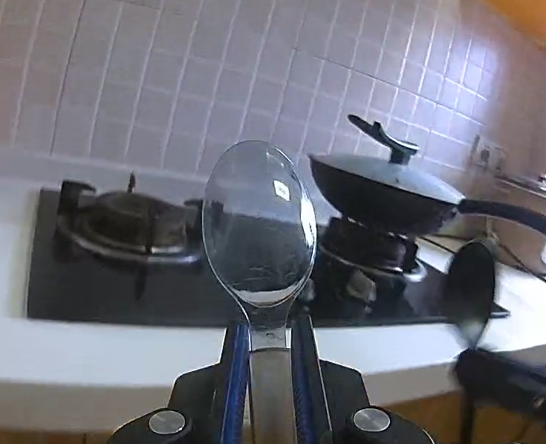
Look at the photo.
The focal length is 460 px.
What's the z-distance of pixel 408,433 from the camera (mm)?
Roughly 73 millimeters.
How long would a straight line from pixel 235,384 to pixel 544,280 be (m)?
Roughly 1.166 meters.
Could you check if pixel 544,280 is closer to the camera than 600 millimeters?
No.
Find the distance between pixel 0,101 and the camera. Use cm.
Roughly 69.7 centimeters.
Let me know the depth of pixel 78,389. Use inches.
Roughly 11.7 inches.
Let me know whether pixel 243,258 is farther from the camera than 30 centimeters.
No.
